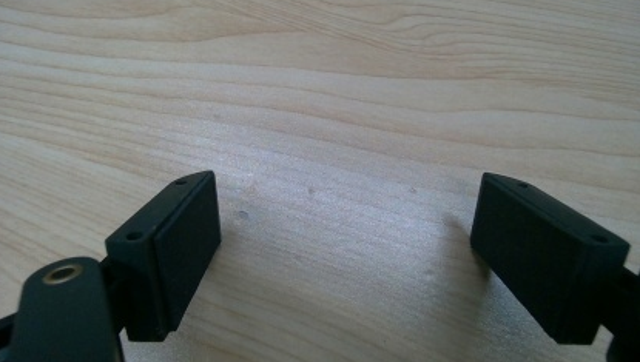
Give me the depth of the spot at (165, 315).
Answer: Approx. 63 mm.
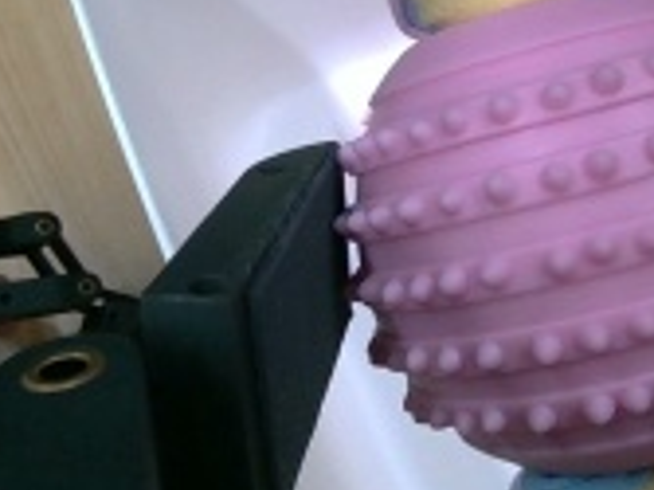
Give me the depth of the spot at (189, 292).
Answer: Approx. 75 mm.
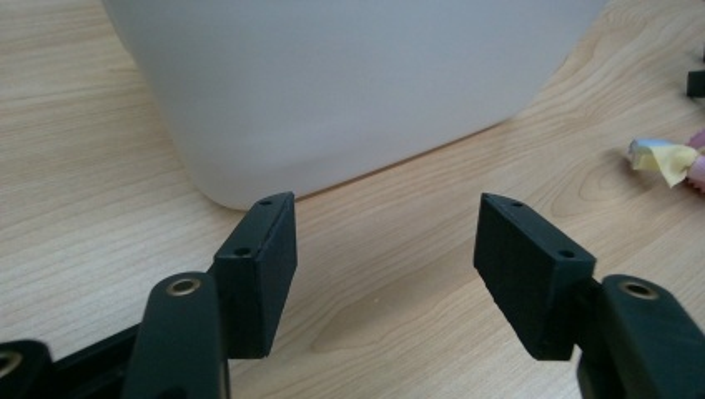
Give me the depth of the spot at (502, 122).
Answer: Approx. 275 mm.
